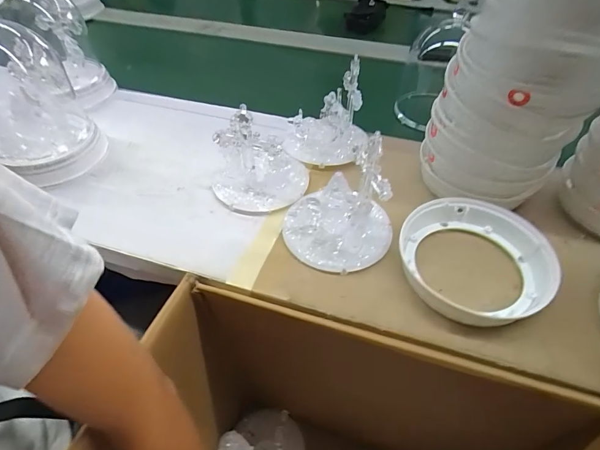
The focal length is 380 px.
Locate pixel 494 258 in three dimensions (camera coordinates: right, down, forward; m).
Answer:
(0.228, 0.039, 0.444)

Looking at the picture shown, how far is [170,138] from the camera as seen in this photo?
60.6 cm

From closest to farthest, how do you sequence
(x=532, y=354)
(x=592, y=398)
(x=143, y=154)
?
1. (x=592, y=398)
2. (x=532, y=354)
3. (x=143, y=154)

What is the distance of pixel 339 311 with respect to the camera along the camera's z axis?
0.394 metres

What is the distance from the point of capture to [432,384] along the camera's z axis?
0.591 m

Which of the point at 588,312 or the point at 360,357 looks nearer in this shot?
the point at 588,312

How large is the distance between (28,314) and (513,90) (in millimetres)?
430

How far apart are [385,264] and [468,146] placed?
0.533 ft

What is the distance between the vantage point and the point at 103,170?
0.545 m

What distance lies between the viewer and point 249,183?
0.500 meters

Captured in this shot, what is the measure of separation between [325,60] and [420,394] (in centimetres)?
67.9

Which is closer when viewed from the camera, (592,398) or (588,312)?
(592,398)

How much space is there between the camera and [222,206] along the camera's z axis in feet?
1.625

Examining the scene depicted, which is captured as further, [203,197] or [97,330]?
[203,197]

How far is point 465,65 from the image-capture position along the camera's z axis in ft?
1.330

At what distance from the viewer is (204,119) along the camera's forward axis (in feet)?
2.069

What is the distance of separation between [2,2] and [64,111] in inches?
7.74

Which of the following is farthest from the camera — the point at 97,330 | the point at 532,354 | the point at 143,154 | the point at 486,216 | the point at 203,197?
the point at 143,154

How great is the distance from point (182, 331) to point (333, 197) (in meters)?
0.242

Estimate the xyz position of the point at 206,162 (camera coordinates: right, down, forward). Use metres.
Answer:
(-0.135, -0.090, 0.543)

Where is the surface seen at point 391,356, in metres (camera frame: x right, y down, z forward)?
(0.147, 0.210, 0.607)

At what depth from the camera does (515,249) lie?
43.7 centimetres

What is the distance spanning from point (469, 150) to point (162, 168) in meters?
0.413
